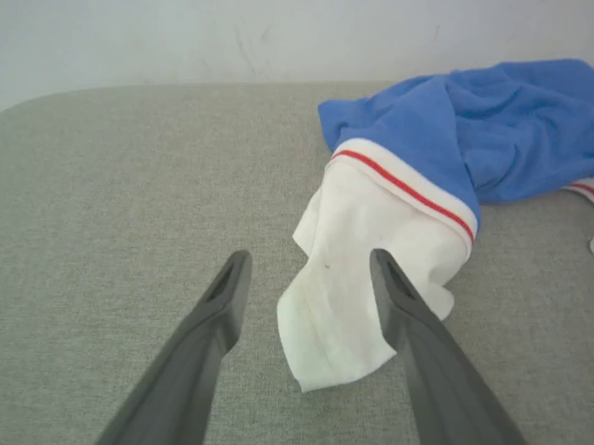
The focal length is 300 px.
- the depth at the spot at pixel (528, 57)?
(A) 40 centimetres
(B) 18 centimetres
- A
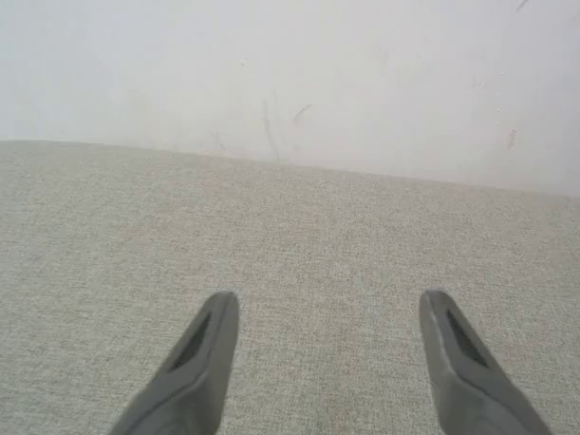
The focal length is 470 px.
- the depth at the spot at pixel (70, 228)?
(A) 126 centimetres
(B) 29 centimetres
(C) 61 centimetres
(D) 262 centimetres
- B
